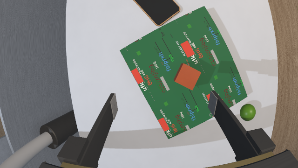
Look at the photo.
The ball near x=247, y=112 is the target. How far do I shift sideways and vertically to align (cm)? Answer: 21.3 cm right, then 9.1 cm down.
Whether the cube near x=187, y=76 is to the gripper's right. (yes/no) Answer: Yes.
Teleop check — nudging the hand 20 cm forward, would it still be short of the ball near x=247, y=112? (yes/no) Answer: No.
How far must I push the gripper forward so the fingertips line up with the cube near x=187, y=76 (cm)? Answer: 10.7 cm.
